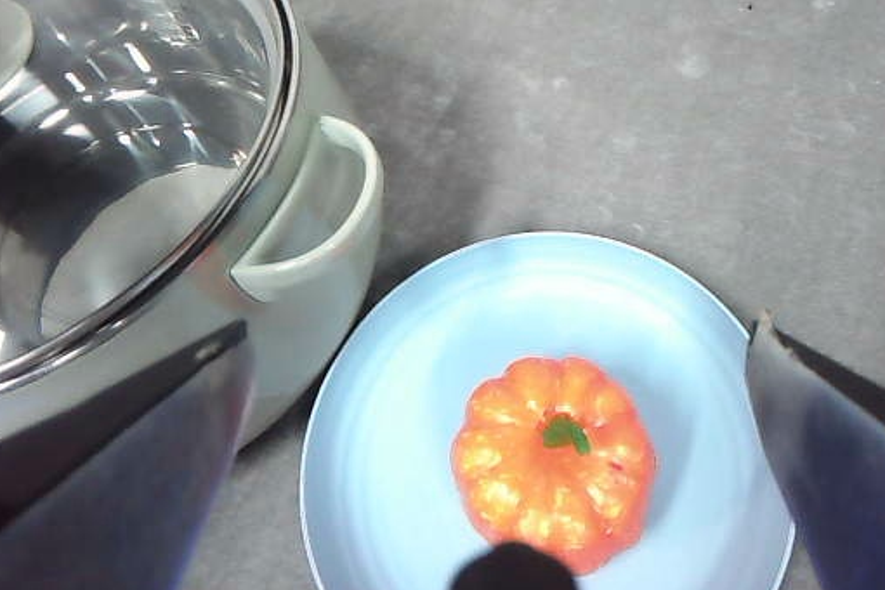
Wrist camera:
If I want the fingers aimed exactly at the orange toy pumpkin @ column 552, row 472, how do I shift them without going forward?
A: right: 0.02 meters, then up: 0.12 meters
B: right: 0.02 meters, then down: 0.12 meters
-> B: right: 0.02 meters, then down: 0.12 meters
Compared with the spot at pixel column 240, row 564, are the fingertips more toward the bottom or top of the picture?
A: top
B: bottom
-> A: top
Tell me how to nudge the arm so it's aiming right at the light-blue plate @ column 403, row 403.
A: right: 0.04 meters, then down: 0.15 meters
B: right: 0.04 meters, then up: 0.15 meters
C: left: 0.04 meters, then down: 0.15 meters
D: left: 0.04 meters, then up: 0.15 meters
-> C: left: 0.04 meters, then down: 0.15 meters
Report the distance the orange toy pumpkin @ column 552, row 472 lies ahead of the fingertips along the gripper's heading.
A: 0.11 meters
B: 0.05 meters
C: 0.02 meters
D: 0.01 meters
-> A: 0.11 meters
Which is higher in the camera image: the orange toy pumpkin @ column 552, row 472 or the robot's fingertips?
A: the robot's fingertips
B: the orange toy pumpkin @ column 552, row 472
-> A: the robot's fingertips
